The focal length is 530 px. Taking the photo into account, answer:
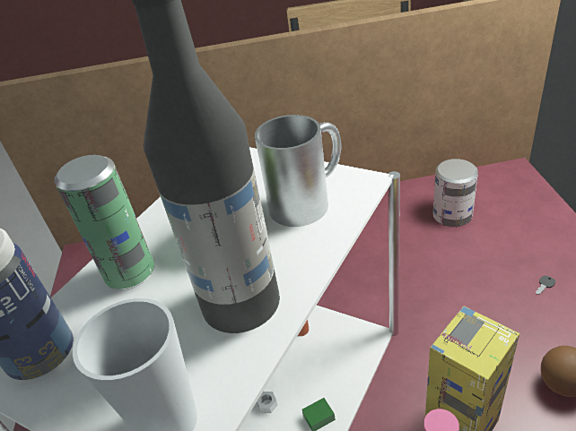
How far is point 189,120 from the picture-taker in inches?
14.18

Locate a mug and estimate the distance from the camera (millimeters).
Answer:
(296, 168), 540 millimeters

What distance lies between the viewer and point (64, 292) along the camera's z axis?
556 mm

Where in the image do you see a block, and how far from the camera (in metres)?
(318,414), 0.714 metres

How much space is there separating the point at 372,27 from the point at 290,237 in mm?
505

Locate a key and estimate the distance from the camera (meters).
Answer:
[545, 283], 0.860 meters

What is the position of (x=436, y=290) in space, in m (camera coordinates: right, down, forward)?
(0.249, 0.126, 0.883)

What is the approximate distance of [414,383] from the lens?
0.755 metres

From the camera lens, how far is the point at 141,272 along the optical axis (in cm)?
54.0

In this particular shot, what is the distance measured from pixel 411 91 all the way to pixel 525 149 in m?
0.313

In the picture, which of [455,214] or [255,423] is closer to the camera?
[255,423]

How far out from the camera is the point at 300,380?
2.554 ft

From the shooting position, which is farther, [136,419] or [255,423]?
[255,423]

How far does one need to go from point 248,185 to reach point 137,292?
8.19 inches

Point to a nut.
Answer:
(269, 406)

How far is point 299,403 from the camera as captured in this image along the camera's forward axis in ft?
2.459

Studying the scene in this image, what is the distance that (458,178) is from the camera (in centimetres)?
93.1

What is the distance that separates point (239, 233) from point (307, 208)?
0.170 meters

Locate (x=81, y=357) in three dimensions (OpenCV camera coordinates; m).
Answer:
(-0.136, 0.094, 0.353)

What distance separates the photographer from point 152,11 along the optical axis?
0.326m
